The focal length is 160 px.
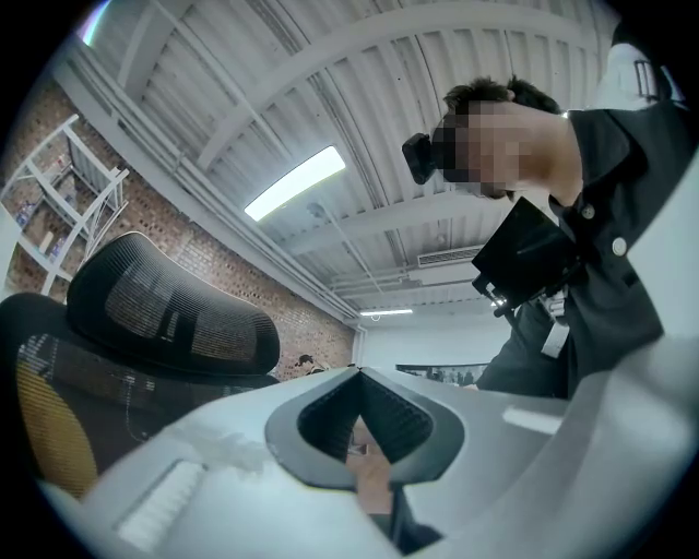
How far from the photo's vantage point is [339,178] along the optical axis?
1.676 meters

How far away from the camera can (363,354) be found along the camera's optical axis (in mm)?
4194

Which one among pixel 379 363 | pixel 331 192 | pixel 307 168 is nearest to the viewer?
pixel 307 168

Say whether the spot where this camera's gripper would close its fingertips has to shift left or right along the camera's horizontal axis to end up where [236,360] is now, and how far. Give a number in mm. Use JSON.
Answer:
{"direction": "left", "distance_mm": 226}

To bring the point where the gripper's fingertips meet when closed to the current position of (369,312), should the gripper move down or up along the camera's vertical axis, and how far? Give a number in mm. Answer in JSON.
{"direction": "down", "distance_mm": 638}

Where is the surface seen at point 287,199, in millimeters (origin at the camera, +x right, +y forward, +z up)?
(-587, 1327, 742)

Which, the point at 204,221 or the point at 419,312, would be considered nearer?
the point at 204,221

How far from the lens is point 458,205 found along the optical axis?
4.948 feet

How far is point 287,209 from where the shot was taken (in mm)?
2096

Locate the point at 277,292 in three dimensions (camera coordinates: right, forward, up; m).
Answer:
(-1.313, 2.717, -0.176)

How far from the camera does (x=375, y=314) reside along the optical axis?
4138 millimetres

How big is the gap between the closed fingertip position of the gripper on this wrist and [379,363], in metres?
4.369

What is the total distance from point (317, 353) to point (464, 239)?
136.33 inches

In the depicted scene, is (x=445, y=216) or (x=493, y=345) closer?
(x=445, y=216)

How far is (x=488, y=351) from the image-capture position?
290.6cm

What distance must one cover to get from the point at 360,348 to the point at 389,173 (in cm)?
400.2

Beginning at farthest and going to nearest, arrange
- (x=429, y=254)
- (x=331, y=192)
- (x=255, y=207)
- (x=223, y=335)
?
1. (x=429, y=254)
2. (x=331, y=192)
3. (x=255, y=207)
4. (x=223, y=335)

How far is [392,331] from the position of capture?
410.3 cm

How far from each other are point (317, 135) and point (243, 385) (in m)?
1.925

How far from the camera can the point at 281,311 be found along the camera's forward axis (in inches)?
107.35

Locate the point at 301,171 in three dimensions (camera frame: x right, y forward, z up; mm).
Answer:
(-395, 1100, 848)

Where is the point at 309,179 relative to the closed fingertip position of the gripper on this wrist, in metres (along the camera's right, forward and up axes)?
(-0.353, 1.045, 0.863)

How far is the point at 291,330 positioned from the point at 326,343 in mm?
1111

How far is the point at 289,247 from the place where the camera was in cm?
249.0

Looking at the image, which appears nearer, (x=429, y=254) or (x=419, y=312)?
(x=429, y=254)

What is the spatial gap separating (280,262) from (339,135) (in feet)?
6.279

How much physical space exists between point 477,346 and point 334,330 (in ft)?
11.244
